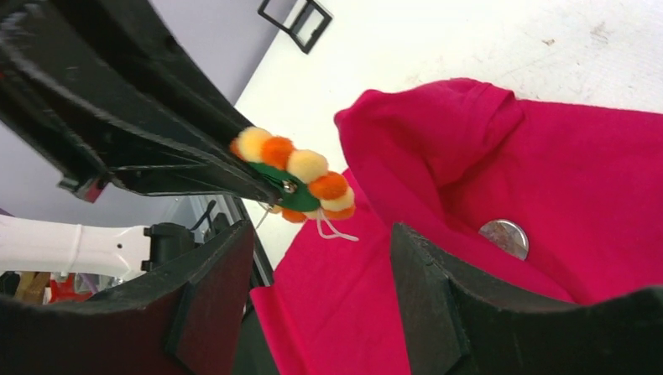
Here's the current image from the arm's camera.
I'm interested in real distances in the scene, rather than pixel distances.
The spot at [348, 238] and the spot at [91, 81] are 342 mm apart.
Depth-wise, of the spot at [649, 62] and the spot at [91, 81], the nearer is the spot at [91, 81].
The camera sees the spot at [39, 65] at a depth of 118 mm.
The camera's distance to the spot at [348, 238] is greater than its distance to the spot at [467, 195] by 96 mm.
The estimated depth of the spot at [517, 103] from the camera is 326 mm.
